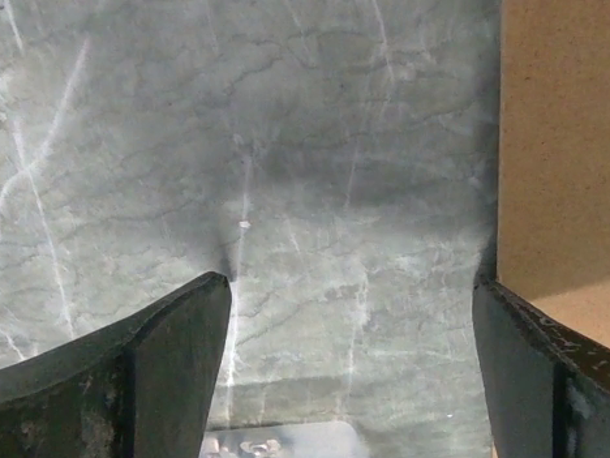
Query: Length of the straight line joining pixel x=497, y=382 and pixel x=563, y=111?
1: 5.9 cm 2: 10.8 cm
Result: 1
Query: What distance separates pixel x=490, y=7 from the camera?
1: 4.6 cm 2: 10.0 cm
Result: 2
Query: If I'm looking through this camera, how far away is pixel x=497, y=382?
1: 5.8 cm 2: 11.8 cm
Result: 2
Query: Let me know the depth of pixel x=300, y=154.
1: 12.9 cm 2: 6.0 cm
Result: 1
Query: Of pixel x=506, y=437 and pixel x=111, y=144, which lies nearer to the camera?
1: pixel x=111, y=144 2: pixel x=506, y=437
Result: 2
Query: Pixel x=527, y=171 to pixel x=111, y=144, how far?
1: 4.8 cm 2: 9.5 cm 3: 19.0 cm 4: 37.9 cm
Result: 2
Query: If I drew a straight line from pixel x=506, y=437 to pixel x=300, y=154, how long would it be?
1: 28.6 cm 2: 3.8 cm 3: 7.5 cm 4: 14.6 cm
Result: 3
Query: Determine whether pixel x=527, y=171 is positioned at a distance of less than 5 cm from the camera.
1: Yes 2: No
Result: 2
